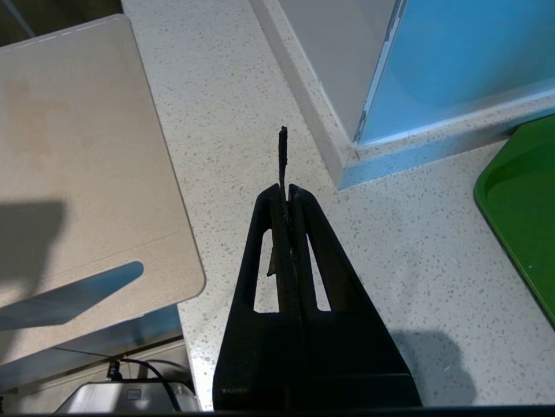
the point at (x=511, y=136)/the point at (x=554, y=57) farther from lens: point at (x=511, y=136)
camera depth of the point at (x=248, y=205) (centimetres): 36.6
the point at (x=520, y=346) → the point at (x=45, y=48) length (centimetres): 60.1
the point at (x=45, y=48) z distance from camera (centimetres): 44.6
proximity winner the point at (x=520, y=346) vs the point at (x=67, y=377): point at (x=520, y=346)
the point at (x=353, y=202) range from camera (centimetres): 36.8
